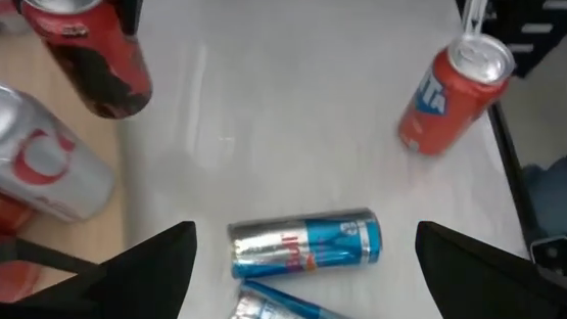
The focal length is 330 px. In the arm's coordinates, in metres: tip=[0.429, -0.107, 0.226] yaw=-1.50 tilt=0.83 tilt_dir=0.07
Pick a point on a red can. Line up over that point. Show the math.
Red can: pixel (464, 83)
Going straight down, the gripper lands at: (285, 302)
Gap right in the image ≈ 0.151 m
Gap up in the image ≈ 0.165 m
Image right, in the arm's axes = (cos(yaw), sin(yaw)) = (cos(-1.50), sin(-1.50)) = (0.071, -0.997)
Image up, in the arm's axes = (-sin(yaw), cos(yaw)) = (0.997, 0.071)
Move = gap right × image right + gap up × image up = 0.151 × (0.071, -0.997) + 0.165 × (0.997, 0.071) = (0.175, -0.139) m
Goal = tip + move = (0.429, -0.107) + (0.175, -0.139) = (0.604, -0.246) m
Distance to move = √(0.175² + (-0.139)²) = 0.223 m
Lined up to begin with (within 0.02 m)? 0.223 ≥ 0.02, so no
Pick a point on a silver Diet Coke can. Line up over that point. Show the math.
Silver Diet Coke can: pixel (9, 143)
Going straight down, the gripper lands at: (285, 302)
Gap right in the image ≈ -0.173 m
Gap up in the image ≈ 0.077 m
Image right, in the arm's axes = (cos(yaw), sin(yaw)) = (cos(-1.50), sin(-1.50)) = (0.071, -0.997)
Image up, in the arm's axes = (-sin(yaw), cos(yaw)) = (0.997, 0.071)
Move = gap right × image right + gap up × image up = -0.173 × (0.071, -0.997) + 0.077 × (0.997, 0.071) = (0.064, 0.178) m
Goal = tip + move = (0.429, -0.107) + (0.064, 0.178) = (0.493, 0.071) m
Distance to move = √(0.064² + 0.178²) = 0.189 m
Lined up to begin with (within 0.02 m)? 0.189 ≥ 0.02, so no
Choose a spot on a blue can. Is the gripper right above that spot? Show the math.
Blue can: pixel (309, 241)
Going straight down, the gripper lands at: (285, 302)
Gap right in the image ≈ 0.021 m
Gap up in the image ≈ 0.050 m
Image right, in the arm's axes = (cos(yaw), sin(yaw)) = (cos(-1.50), sin(-1.50)) = (0.071, -0.997)
Image up, in the arm's axes = (-sin(yaw), cos(yaw)) = (0.997, 0.071)
Move = gap right × image right + gap up × image up = 0.021 × (0.071, -0.997) + 0.050 × (0.997, 0.071) = (0.051, -0.017) m
Goal = tip + move = (0.429, -0.107) + (0.051, -0.017) = (0.480, -0.124) m
Distance to move = √(0.051² + (-0.017)²) = 0.054 m
Lined up (within 0.02 m)? 0.054 ≥ 0.02, so no
